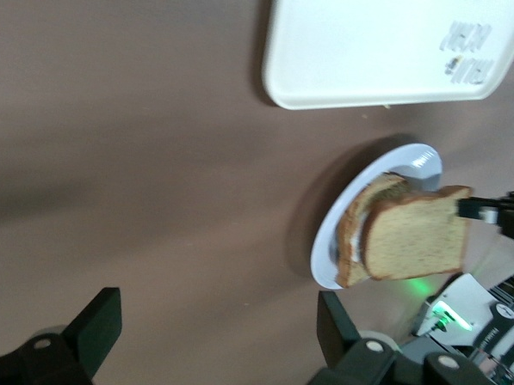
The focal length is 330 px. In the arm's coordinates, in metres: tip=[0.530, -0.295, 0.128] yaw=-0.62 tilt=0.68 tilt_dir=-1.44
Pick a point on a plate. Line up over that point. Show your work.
Plate: at (417, 161)
Going straight down, the gripper lands at: (145, 183)
Gap right in the picture ≈ 0.308 m
Gap up in the picture ≈ -0.053 m (measured in the arm's xy plane; from this camera angle, the point appears above the landing spot)
Picture right, in the arm's axes = (cos(yaw), sin(yaw)) = (cos(-0.62), sin(-0.62)) = (0.814, -0.581)
Picture up, in the arm's axes = (-sin(yaw), cos(yaw)) = (0.581, 0.814)
Move = gap right × picture right + gap up × picture up = 0.308 × (0.814, -0.581) + (-0.053) × (0.581, 0.814) = (0.220, -0.222) m
Goal = tip + move = (0.530, -0.295) + (0.220, -0.222) = (0.750, -0.517) m
Length of the move = √(0.220² + (-0.222)²) = 0.313 m
Lined up to begin with (within 0.02 m)? 0.313 ≥ 0.02, so no
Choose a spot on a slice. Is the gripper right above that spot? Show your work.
Slice: at (413, 238)
Going straight down, the gripper lands at: (145, 183)
Gap right in the picture ≈ 0.292 m
Gap up in the picture ≈ -0.142 m
Picture right, in the arm's axes = (cos(yaw), sin(yaw)) = (cos(-0.62), sin(-0.62)) = (0.814, -0.581)
Picture up, in the arm's axes = (-sin(yaw), cos(yaw)) = (0.581, 0.814)
Move = gap right × picture right + gap up × picture up = 0.292 × (0.814, -0.581) + (-0.142) × (0.581, 0.814) = (0.155, -0.285) m
Goal = tip + move = (0.530, -0.295) + (0.155, -0.285) = (0.685, -0.580) m
Length of the move = √(0.155² + (-0.285)²) = 0.324 m
Lined up (within 0.02 m)? 0.324 ≥ 0.02, so no
